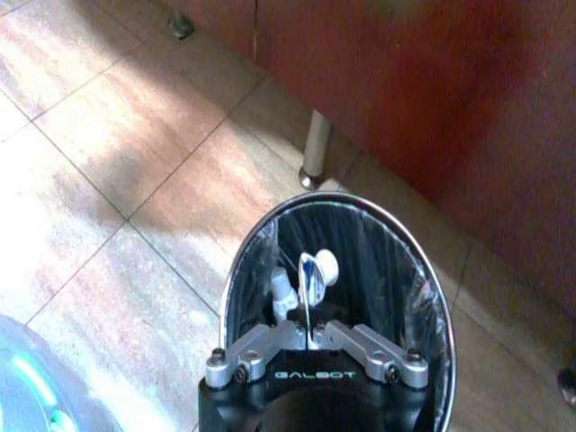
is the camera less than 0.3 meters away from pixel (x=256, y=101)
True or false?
false
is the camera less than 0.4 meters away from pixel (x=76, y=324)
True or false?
false
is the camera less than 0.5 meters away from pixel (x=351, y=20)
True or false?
true
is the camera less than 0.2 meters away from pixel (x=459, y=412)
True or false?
false
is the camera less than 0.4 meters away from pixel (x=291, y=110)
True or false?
false
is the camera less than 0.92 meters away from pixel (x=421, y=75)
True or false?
true
